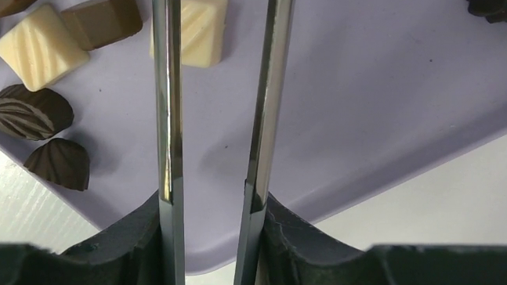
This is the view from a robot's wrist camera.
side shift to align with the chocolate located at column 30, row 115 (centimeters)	7.9 left
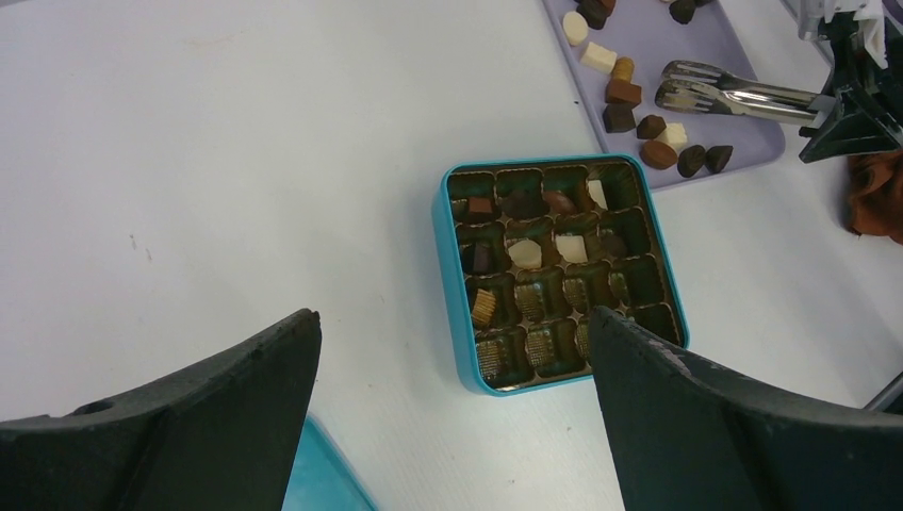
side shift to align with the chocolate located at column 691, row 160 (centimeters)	24.2 right
